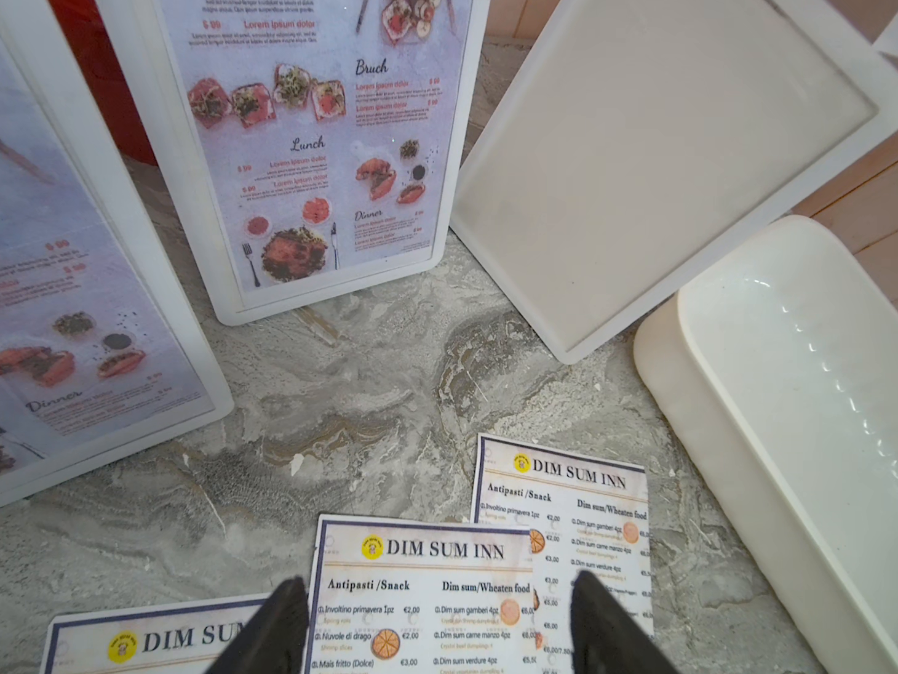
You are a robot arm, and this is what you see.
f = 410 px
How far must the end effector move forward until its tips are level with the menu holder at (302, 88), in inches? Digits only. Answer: 6.3
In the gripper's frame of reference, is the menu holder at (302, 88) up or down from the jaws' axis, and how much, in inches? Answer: 4.1 up
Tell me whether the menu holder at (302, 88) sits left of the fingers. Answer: Yes
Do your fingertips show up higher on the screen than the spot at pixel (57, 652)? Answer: Yes
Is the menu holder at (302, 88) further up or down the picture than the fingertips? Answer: Up
